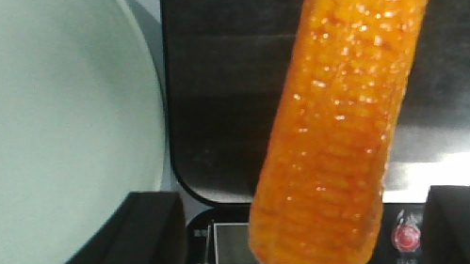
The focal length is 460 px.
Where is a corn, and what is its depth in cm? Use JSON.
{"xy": [316, 213], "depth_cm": 13.2}
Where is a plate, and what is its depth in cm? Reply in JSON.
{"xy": [81, 132], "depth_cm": 21.3}
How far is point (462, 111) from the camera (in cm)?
16.6
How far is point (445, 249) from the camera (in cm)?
10.1
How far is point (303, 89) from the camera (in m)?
0.133
